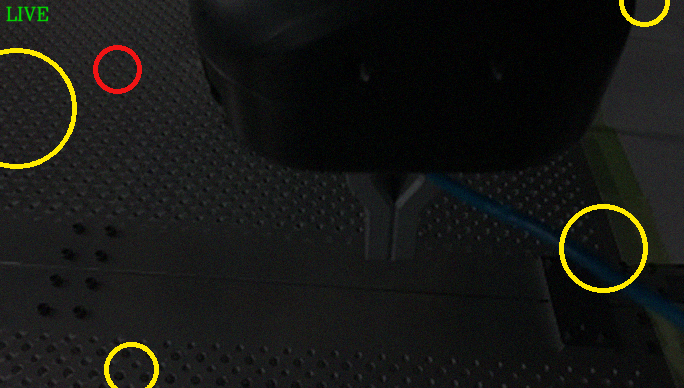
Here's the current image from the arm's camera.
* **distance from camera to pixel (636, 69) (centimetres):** 84.9
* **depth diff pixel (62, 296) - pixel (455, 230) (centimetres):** -8.6
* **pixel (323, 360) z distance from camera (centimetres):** 49.5
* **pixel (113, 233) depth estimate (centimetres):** 57.0
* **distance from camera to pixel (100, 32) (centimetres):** 79.9
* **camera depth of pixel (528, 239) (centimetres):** 60.5
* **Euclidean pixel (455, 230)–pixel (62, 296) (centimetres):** 37.1
